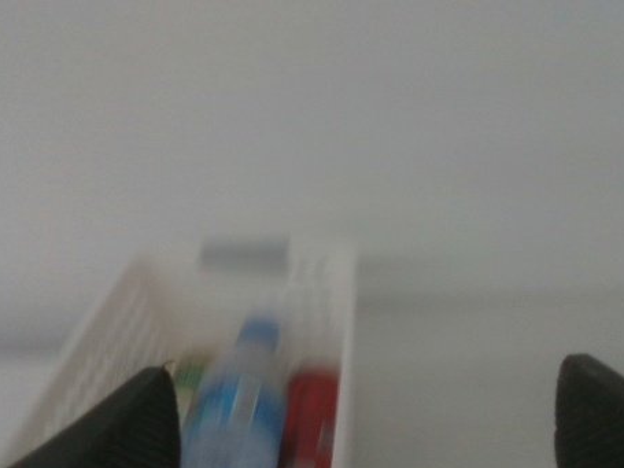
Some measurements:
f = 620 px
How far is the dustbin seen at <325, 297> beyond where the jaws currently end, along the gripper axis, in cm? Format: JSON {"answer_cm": 36.2}
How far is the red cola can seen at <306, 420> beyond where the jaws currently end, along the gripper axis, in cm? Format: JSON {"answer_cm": 26.8}
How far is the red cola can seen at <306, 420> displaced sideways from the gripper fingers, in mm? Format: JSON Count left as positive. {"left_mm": 32}
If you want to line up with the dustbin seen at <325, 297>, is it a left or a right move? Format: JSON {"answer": "left"}
